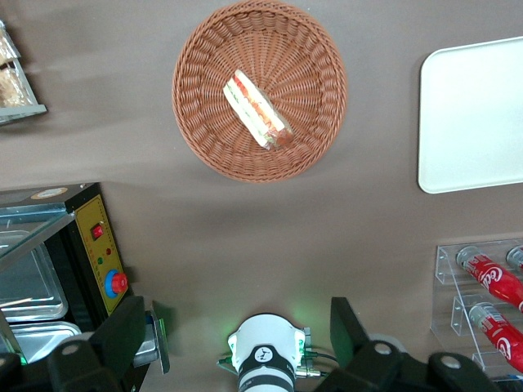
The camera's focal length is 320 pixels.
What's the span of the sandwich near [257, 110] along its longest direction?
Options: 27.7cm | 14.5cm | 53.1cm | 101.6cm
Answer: 14.5cm
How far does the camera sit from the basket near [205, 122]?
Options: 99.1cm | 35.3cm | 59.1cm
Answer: 59.1cm
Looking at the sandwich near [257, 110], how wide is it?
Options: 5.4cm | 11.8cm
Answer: 5.4cm
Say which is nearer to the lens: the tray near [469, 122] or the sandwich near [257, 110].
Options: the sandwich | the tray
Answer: the sandwich
